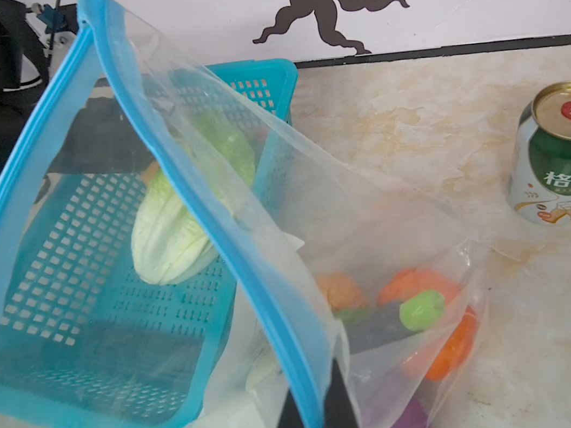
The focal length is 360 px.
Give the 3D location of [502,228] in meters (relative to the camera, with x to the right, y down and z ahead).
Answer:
(0.206, 0.012, 0.331)

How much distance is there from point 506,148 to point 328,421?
38.3cm

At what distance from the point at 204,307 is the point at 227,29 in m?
0.416

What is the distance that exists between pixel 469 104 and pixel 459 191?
0.117 m

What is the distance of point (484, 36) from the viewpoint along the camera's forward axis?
46.2 centimetres

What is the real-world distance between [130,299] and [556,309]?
16.79 inches

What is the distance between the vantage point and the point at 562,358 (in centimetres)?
27.4

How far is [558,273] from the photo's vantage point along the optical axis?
11.74 inches

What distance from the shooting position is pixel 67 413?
0.941 ft

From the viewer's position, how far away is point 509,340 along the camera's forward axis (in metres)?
0.292

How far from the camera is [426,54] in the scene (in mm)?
495

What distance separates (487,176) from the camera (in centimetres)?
35.8

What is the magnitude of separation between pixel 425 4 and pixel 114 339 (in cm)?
54.3

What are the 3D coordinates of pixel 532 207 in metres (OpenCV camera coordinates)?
(0.215, -0.006, 0.300)

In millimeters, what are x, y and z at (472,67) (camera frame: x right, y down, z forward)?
(240, -176, 430)

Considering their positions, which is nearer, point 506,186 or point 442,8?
point 506,186

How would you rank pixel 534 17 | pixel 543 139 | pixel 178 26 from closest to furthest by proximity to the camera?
pixel 543 139, pixel 534 17, pixel 178 26

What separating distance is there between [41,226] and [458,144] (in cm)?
45.9

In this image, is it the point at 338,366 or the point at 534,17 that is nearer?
the point at 338,366

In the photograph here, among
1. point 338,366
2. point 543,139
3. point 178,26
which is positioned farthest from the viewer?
point 178,26

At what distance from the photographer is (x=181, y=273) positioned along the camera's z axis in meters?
0.399

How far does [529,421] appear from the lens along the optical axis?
267 millimetres
